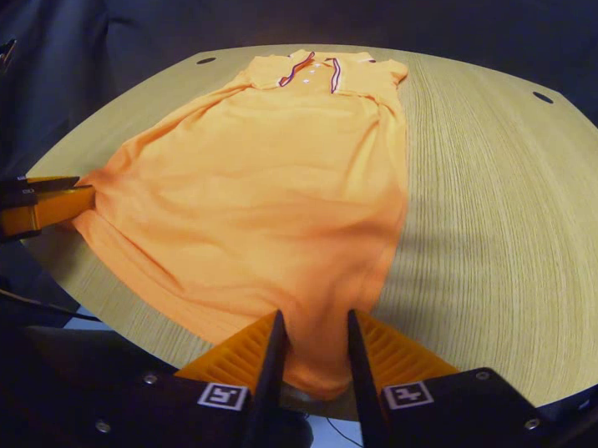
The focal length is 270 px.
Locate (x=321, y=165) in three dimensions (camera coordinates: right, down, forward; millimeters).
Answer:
(18, -55, 217)

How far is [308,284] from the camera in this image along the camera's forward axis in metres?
0.147

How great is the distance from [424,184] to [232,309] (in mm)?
179

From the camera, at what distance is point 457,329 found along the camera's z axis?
126mm

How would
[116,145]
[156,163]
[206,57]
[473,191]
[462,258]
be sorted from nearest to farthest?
[462,258], [473,191], [156,163], [116,145], [206,57]

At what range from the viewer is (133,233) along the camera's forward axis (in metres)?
0.183

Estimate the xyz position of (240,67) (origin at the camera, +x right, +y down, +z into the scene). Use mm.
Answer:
(-125, -357, 448)

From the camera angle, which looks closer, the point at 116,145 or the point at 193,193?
the point at 193,193

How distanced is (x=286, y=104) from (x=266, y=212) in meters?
0.190

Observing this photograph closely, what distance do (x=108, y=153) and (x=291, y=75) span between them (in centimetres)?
30.0

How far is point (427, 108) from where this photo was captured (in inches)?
11.24

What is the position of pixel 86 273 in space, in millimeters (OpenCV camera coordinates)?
(-182, 51, 171)

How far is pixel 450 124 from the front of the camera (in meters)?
0.258

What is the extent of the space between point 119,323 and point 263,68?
45.9cm

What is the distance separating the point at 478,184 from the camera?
196 millimetres

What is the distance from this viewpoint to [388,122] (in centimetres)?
25.8

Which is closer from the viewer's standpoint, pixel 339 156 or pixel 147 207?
pixel 147 207

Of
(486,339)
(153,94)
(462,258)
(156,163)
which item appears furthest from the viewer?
(153,94)

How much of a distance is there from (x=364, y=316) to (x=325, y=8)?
72.1 cm

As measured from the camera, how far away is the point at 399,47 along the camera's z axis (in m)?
0.498

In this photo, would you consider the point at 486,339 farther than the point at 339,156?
No

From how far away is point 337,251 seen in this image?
0.161 m

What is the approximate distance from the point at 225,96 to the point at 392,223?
0.986 ft
